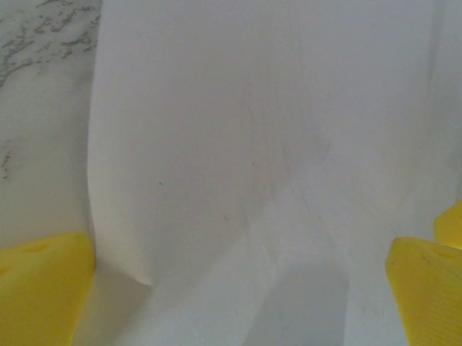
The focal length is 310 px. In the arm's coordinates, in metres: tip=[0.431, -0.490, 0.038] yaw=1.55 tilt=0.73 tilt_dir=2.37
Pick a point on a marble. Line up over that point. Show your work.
Marble: at (41, 7)
Going straight down, the gripper lands at: (210, 235)
Error right in the image ~ -0.052 m
Error up in the image ~ 0.070 m
Image right, in the arm's axes = (cos(yaw), sin(yaw)) = (cos(1.55), sin(1.55)) = (0.021, 1.000)
Image up, in the arm's axes = (-sin(yaw), cos(yaw)) = (-1.000, 0.021)
Move = error right * image right + error up * image up = -0.052 * (0.021, 1.000) + 0.070 * (-1.000, 0.021) = (-0.071, -0.051) m
Target = tip + move = (0.431, -0.490) + (-0.071, -0.051) = (0.360, -0.541) m
Distance to move = sqrt((-0.071)**2 + (-0.051)**2) = 0.087 m
Lined up before the move (within 0.02 m)? 0.087 >= 0.02, so no
